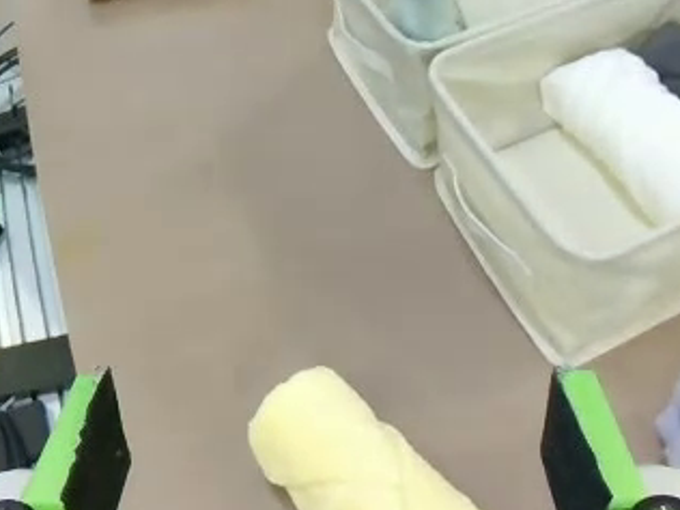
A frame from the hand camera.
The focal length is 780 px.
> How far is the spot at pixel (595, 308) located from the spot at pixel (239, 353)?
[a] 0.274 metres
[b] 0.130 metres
[a] 0.274 metres
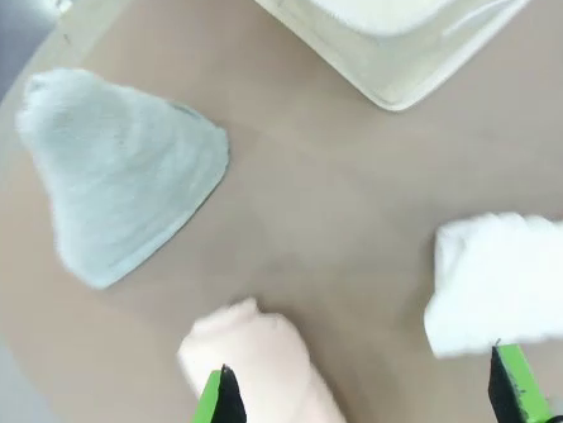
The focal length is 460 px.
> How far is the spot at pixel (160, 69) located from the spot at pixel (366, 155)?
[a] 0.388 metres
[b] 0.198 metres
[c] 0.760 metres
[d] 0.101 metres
[b] 0.198 metres
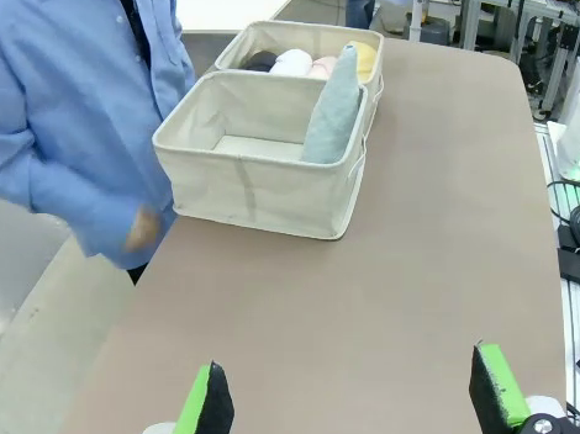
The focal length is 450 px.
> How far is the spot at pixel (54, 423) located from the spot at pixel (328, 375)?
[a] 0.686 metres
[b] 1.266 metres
[b] 1.266 metres
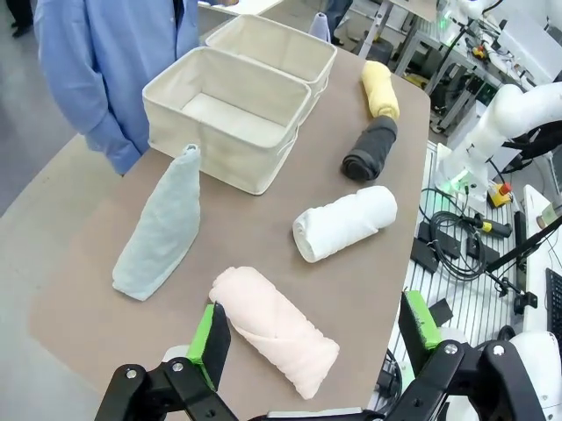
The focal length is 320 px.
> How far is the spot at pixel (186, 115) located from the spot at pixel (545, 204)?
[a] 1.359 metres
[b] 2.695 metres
[a] 1.359 metres
